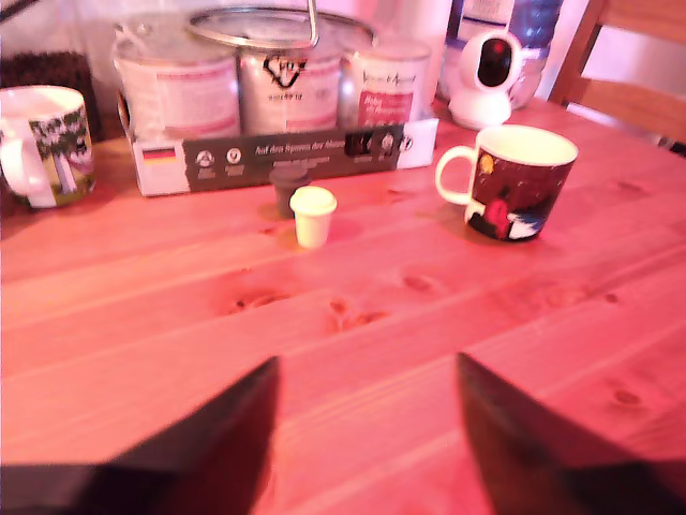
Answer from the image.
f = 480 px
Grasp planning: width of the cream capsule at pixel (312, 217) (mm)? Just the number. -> 29
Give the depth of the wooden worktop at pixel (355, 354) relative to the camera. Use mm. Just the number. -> 307
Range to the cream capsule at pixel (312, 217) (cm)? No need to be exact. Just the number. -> 38
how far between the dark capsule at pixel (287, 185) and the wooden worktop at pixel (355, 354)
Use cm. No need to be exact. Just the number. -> 17
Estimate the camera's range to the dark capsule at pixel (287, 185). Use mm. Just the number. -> 408
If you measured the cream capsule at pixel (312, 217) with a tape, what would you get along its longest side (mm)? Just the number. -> 51
